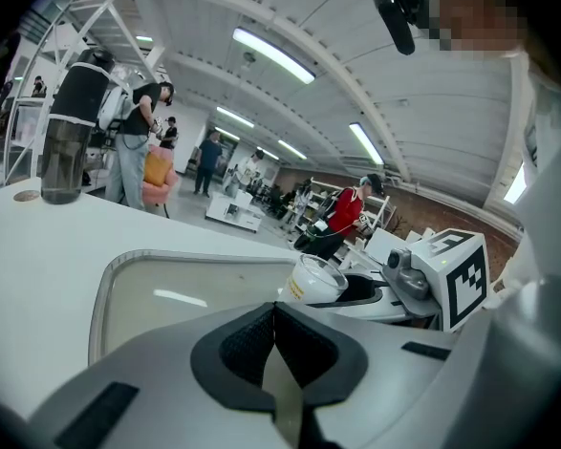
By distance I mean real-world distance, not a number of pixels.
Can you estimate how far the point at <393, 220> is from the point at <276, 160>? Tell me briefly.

roughly 4.03m

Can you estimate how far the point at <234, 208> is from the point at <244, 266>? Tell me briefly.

roughly 2.58m

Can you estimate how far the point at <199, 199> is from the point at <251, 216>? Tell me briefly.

roughly 1.50m

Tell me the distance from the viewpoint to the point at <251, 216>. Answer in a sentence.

The depth is 2.63m.

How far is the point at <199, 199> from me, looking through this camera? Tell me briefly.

Close to 3.08m.

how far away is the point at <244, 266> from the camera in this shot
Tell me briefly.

About 0.24m from the camera.

